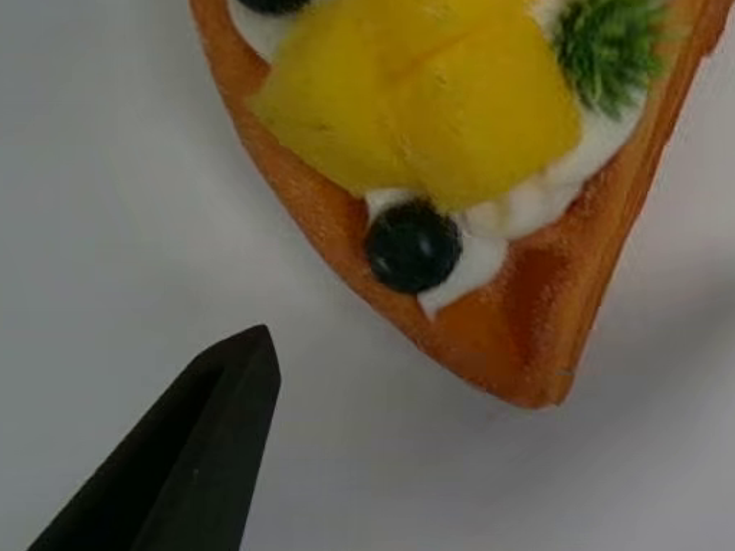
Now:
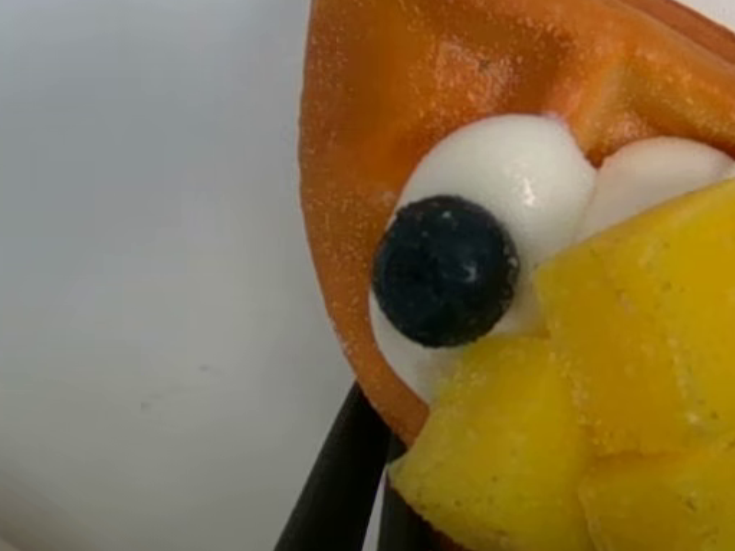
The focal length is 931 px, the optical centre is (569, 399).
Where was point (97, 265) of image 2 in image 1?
[684, 505]
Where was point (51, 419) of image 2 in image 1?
out of view
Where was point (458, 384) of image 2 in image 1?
moved
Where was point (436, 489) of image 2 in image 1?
moved
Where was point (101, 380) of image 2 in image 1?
out of view
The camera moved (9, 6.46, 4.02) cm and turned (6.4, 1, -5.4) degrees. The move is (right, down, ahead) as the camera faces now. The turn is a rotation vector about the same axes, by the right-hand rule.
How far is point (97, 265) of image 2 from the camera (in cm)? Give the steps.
In image 1: (684, 505)
Lens distortion: small
Without the rotation = (684, 505) rotated by (-6.4, -1, 5.4) degrees = (654, 622)
Shift in x = 654 − 97 = 557 px
Pixels from centre = 654 − 569 = 85 px
Depth = (focal length × move right − pixels from centre × move ahead) / shift = (931 × 9 − 85 × 4.02) / 557 = (8379 − 341.7) / 557 = 8037.3 / 557 = 14.4 cm
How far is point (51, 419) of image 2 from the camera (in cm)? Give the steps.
In image 1: out of view, so can't triangulate
Depth ≈ 14.9 cm
